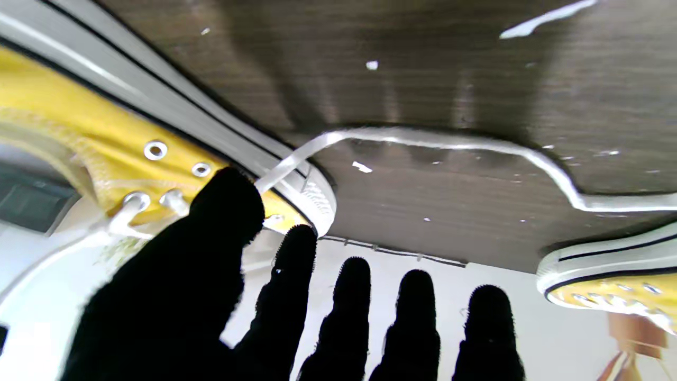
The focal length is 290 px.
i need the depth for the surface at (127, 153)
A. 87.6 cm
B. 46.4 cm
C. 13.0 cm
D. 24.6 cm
C
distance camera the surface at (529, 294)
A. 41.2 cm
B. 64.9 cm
A
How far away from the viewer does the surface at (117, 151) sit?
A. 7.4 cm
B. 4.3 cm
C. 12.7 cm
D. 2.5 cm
C
